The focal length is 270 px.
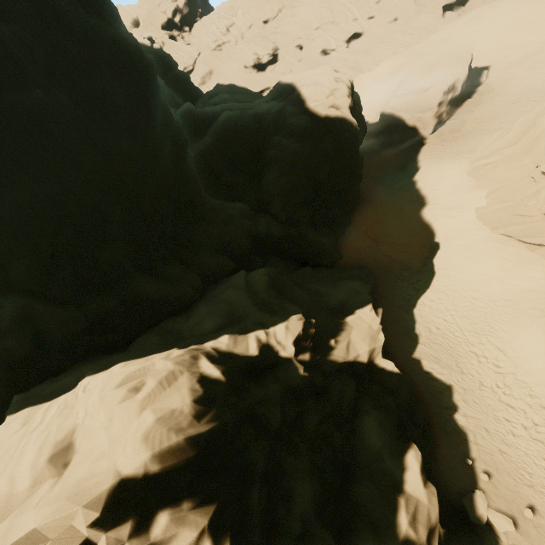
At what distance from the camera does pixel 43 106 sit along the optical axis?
40.5 feet

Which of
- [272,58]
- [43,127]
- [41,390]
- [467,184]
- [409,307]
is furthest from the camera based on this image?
[272,58]

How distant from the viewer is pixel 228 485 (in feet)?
22.5

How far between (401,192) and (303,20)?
150 ft

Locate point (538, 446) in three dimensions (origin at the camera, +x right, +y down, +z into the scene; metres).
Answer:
(11.09, 7.26, 11.36)

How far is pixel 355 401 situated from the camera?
11750mm

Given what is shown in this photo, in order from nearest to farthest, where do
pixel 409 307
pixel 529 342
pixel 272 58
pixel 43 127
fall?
1. pixel 43 127
2. pixel 529 342
3. pixel 409 307
4. pixel 272 58

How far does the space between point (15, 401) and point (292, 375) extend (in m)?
9.73

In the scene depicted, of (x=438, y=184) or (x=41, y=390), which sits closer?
(x=41, y=390)

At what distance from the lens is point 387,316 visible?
1789 centimetres

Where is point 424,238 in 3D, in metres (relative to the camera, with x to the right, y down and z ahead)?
(11.89, -2.63, 21.31)

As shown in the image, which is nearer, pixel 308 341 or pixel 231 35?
pixel 308 341

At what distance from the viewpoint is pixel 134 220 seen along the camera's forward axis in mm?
15734

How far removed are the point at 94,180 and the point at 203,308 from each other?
8.42 meters

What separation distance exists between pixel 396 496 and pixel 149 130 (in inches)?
789

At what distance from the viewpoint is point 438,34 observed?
4166 centimetres

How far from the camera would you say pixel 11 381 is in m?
11.4

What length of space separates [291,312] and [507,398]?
1099 centimetres

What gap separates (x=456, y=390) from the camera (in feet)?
45.1

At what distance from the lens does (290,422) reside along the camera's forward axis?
942cm

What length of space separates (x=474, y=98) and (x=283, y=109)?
22.0 metres

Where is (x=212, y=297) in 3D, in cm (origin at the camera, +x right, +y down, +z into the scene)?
(-347, 145, 1576)

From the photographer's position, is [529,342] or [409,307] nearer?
[529,342]
